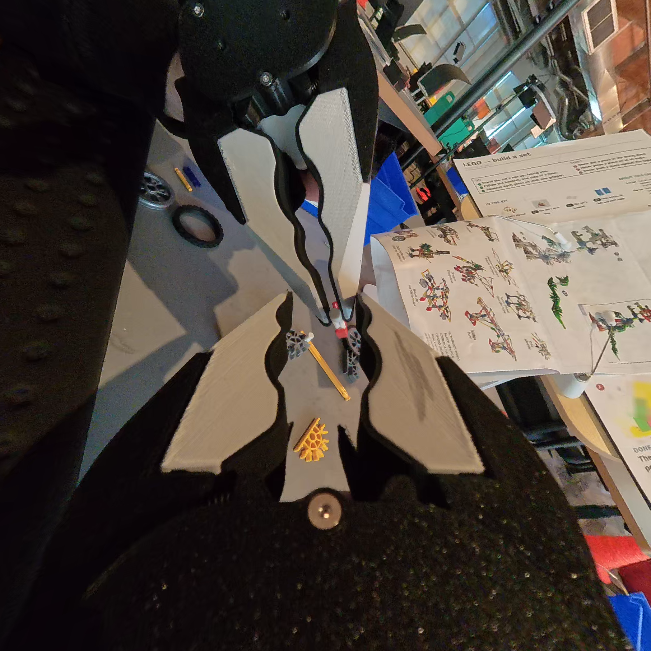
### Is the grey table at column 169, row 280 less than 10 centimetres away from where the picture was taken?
No.

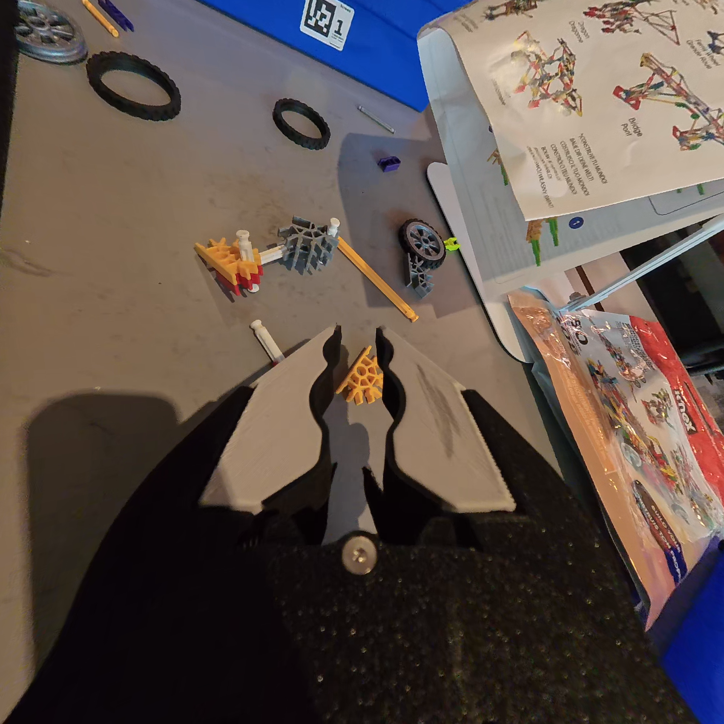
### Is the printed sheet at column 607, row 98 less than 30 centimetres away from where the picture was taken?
Yes.

